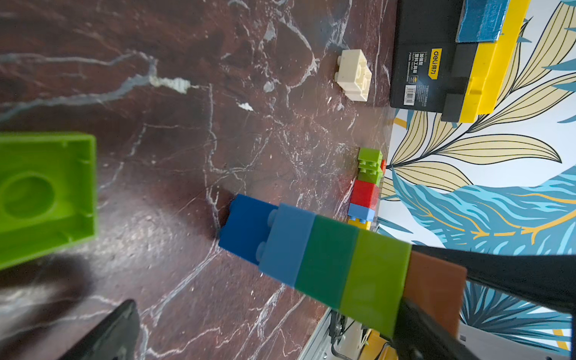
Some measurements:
the surface at <2, 5> camera depth: 5.8 centimeters
the surface at <404, 73> depth (from camera): 53.1 centimeters
the surface at <407, 130> z distance from camera: 73.7 centimeters
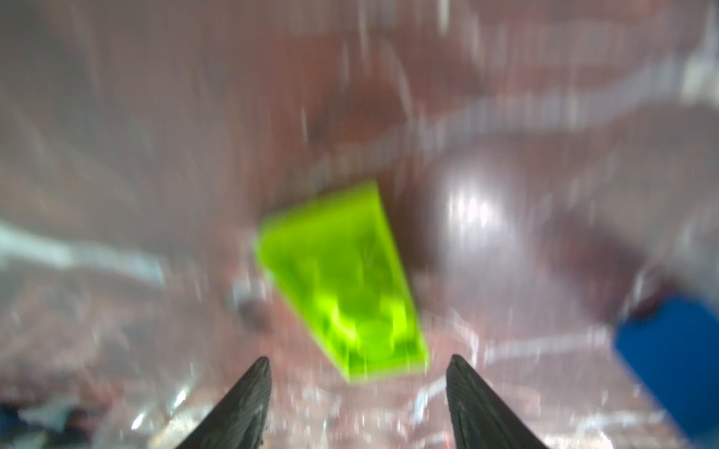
the surface at <641, 281> camera depth: 9.0 centimeters
the surface at <485, 298> depth (from camera): 9.4 centimeters
the surface at <624, 433> z distance from camera: 18.1 centimeters
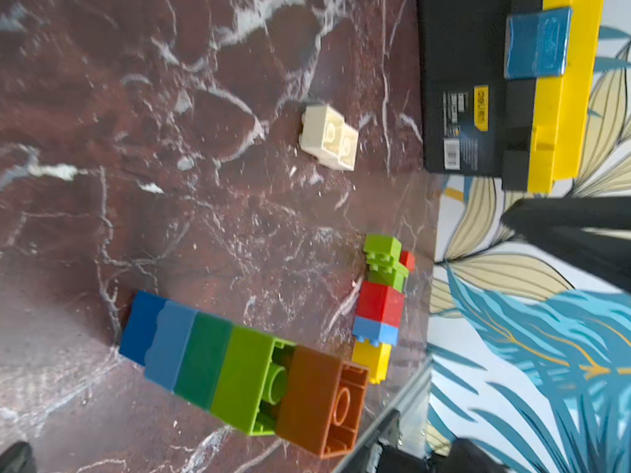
the surface at <140, 176> camera depth: 20.1 centimeters
the cream brick seen at <329, 138> depth (from camera): 33.6 centimeters
the surface at <377, 234> z distance from camera: 51.6 centimeters
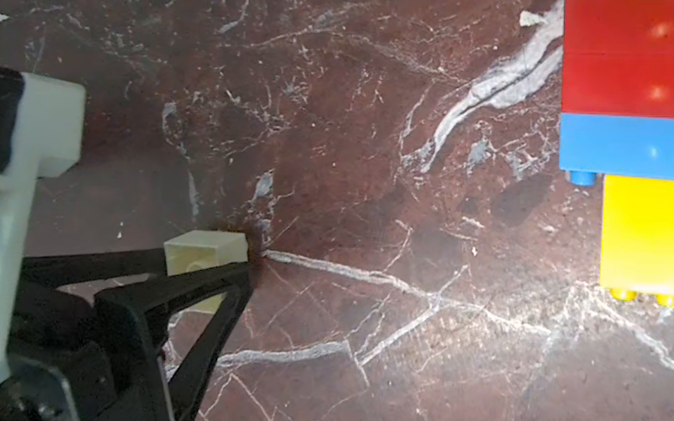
the surface at <63, 155> camera depth: 22.4 centimeters
the cream brick seen at <202, 251> depth (from camera): 30.8 centimeters
the yellow brick seen at <650, 237> z distance from camera: 18.4 centimeters
